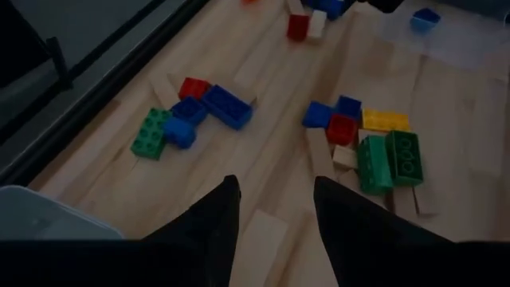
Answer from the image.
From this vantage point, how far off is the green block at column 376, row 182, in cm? Roughly 27.6 cm
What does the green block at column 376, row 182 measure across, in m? Roughly 0.032 m
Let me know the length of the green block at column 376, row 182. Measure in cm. Roughly 6.9 cm
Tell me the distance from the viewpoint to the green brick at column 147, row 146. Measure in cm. Roughly 31.1 cm
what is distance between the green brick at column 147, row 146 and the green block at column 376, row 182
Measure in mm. Roughly 265 mm
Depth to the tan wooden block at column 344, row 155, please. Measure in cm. Roughly 32.5 cm
